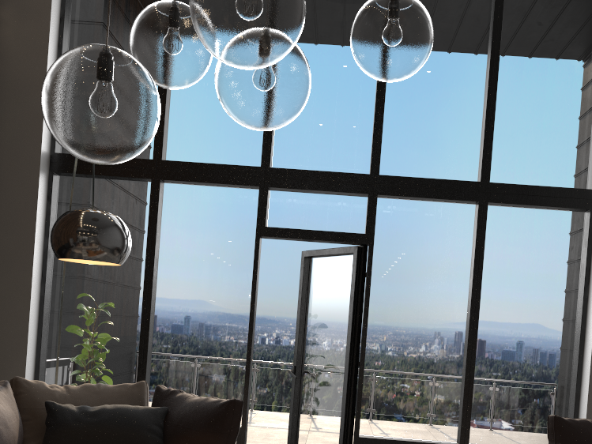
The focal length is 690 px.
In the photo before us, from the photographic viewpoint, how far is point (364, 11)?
2.01 meters

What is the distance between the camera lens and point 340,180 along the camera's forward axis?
5.52 metres

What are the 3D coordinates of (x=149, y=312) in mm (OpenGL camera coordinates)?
(-1154, -713, -5442)

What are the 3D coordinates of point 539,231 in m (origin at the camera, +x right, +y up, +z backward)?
(1.92, -0.08, -5.47)

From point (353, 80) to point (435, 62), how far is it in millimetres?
664

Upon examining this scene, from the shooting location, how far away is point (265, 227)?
5.49 metres

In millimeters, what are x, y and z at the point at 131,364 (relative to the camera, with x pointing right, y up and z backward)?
(-1326, -1144, -5494)

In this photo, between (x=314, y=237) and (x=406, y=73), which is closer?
(x=406, y=73)

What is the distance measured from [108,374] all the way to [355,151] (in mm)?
2665

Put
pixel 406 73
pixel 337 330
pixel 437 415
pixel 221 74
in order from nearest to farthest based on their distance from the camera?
pixel 221 74
pixel 406 73
pixel 437 415
pixel 337 330

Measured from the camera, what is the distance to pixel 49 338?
556 cm

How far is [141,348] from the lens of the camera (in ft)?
17.7

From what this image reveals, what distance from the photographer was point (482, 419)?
5269 millimetres

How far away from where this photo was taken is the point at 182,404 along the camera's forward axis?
376 cm

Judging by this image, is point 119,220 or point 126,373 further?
point 126,373

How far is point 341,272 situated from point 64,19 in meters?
2.97

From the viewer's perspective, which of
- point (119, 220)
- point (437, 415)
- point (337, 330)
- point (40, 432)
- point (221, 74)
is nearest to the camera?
point (221, 74)

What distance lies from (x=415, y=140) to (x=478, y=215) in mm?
785

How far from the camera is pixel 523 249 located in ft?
17.9

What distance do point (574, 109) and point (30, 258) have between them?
4.39m

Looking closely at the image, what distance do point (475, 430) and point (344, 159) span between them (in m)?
2.39

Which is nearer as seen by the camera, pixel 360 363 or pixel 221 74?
pixel 221 74

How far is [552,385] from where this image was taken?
528cm
